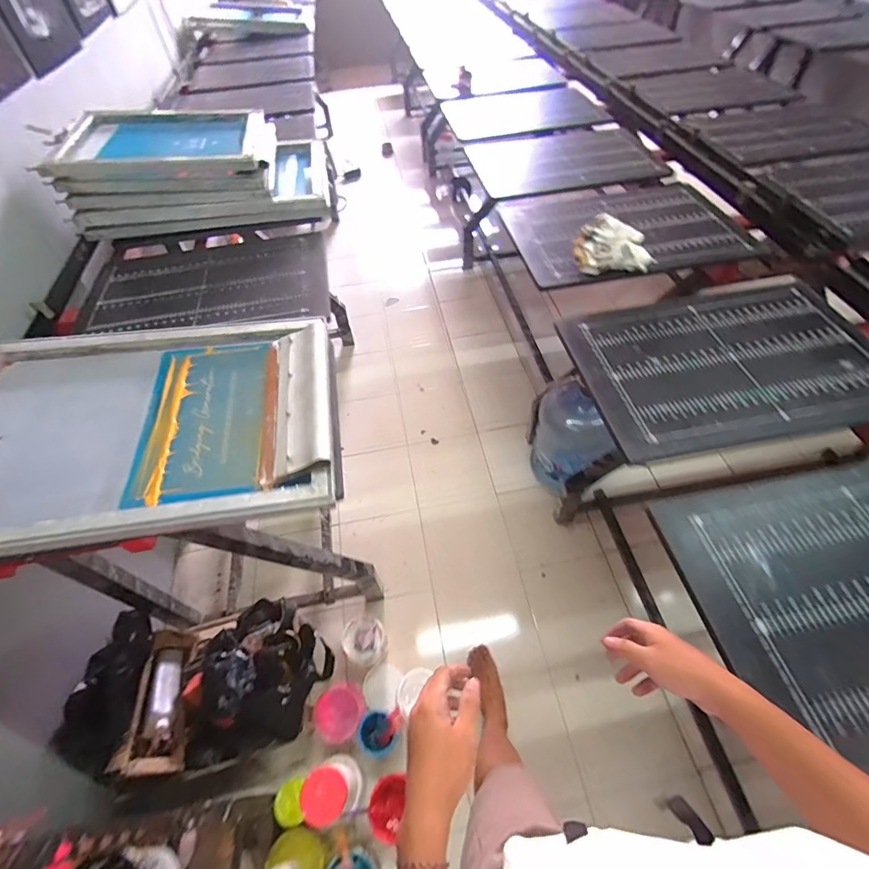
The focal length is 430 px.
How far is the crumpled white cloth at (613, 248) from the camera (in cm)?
108.6
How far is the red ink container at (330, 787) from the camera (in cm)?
102.3
